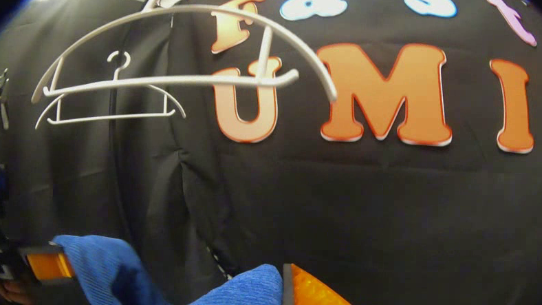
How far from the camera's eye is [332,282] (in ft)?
1.969

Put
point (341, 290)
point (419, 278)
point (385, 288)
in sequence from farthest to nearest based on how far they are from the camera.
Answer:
point (341, 290) > point (385, 288) > point (419, 278)

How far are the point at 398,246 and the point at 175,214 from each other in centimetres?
87.7

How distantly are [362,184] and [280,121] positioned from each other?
0.318 meters

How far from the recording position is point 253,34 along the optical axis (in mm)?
685

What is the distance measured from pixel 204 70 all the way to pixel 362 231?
0.874 m

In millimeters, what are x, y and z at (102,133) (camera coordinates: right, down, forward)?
(-550, -88, 557)

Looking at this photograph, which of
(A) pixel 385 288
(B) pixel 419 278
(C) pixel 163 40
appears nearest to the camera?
(B) pixel 419 278

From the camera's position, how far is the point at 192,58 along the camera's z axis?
0.845 m

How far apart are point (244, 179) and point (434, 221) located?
0.634 m

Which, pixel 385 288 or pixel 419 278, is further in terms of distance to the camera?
pixel 385 288

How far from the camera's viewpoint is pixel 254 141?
0.723 metres

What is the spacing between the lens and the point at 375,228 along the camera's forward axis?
0.533 metres

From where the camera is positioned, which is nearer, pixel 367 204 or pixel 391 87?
pixel 391 87

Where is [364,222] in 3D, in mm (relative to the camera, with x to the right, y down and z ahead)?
(267, 219, 549)

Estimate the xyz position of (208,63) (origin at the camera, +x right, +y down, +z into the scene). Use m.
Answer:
(-0.251, -0.413, 0.799)

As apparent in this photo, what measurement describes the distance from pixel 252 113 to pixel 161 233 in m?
0.685

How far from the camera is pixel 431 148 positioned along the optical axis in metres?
0.452

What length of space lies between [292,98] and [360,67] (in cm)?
22.4

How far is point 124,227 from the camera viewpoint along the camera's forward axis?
1.979 ft

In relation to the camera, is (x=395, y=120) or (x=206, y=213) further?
(x=206, y=213)

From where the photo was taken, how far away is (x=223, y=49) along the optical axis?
755 mm

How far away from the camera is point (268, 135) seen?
2.267 ft
